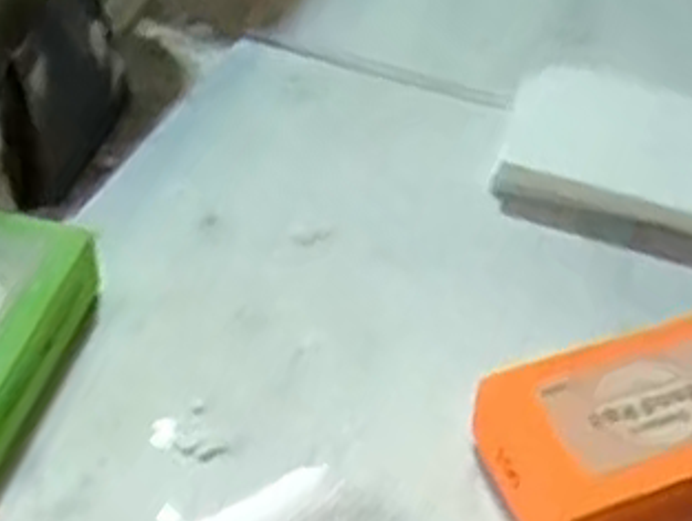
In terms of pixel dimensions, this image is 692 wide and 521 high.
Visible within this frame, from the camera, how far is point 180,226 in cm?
49.7

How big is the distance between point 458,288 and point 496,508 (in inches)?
4.49

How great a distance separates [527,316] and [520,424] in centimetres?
9.2

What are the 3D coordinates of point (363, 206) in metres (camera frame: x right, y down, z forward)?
(0.008, -0.023, 0.530)

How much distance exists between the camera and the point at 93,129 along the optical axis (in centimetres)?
53.8

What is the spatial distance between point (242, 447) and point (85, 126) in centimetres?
17.8

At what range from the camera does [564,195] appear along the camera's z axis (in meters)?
0.51

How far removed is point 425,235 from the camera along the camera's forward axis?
51.5 cm

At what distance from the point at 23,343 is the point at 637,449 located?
0.641 feet

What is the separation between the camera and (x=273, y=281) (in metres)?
0.48

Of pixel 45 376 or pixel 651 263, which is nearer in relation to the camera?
pixel 45 376

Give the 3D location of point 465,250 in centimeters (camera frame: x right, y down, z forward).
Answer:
(4.8, -0.4, 50.3)

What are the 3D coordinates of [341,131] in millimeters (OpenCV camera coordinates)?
(-2, -58, 570)

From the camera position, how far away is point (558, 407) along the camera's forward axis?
0.40 meters

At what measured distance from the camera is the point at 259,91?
1.924 ft

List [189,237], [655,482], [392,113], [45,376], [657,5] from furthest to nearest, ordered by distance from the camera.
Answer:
[657,5]
[392,113]
[189,237]
[45,376]
[655,482]

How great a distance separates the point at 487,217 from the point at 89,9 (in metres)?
0.19

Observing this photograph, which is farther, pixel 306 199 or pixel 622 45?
pixel 622 45

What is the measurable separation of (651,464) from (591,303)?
0.12 metres

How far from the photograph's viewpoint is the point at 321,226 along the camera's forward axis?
0.52m

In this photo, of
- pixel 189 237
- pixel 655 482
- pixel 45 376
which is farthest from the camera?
pixel 189 237

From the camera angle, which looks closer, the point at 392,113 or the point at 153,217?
the point at 153,217

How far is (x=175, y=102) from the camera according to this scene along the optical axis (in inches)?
22.22
